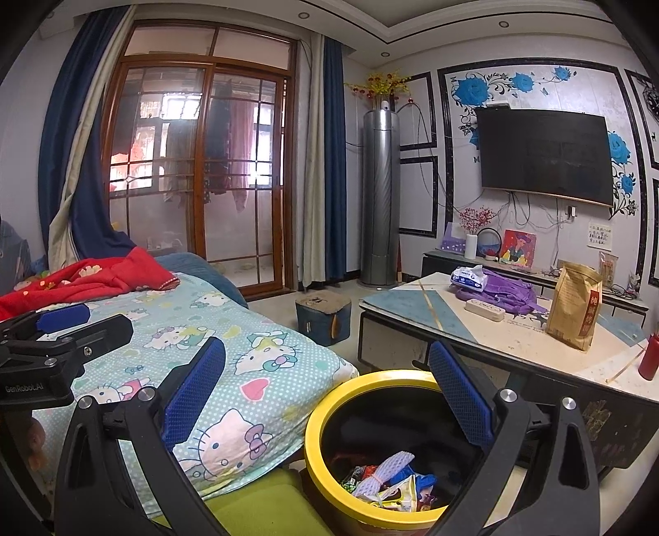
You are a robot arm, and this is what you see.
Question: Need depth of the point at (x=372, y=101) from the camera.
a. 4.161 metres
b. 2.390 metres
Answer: b

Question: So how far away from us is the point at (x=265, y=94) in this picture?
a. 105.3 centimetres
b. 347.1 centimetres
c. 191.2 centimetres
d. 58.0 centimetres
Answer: c

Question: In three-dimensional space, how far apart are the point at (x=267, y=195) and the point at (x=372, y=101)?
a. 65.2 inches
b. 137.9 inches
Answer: a

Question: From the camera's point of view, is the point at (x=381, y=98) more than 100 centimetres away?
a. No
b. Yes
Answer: b

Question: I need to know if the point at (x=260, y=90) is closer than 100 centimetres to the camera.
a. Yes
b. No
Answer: b

